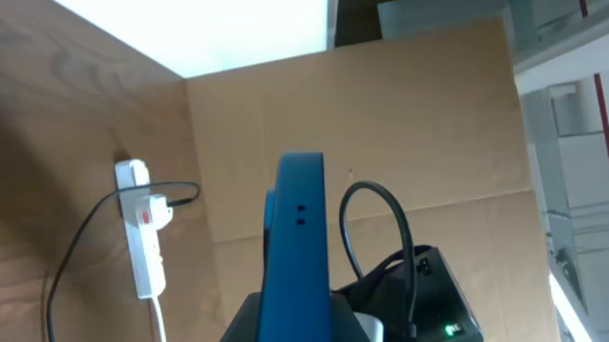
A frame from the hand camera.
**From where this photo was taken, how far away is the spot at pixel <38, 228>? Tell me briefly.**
I'd estimate 0.453 metres.

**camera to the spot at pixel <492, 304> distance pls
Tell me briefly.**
Depth: 1.023 metres.

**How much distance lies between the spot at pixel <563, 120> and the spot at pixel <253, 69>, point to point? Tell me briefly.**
Somewhere around 2.915 metres.

